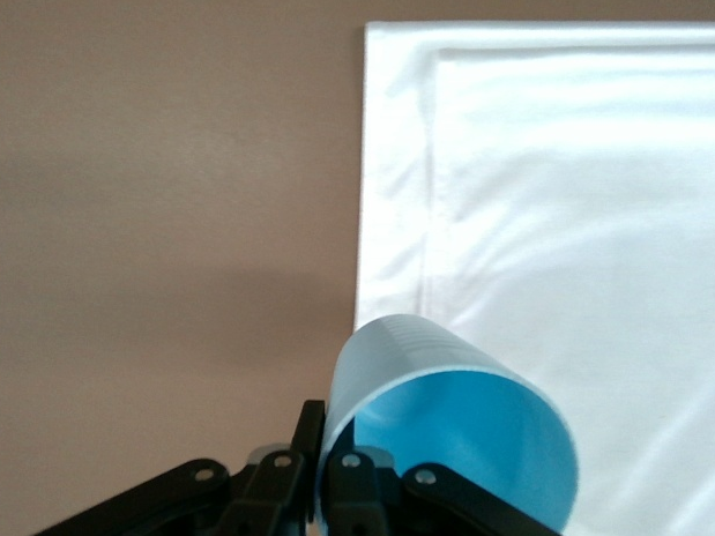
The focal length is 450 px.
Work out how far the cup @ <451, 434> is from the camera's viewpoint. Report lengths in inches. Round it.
7 in
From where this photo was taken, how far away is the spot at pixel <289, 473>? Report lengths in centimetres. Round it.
11 cm
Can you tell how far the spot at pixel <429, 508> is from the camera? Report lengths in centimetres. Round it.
10 cm
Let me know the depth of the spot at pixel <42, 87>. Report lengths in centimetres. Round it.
28 cm
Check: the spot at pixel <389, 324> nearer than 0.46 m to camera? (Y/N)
Y
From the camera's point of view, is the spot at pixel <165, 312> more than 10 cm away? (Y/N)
Y
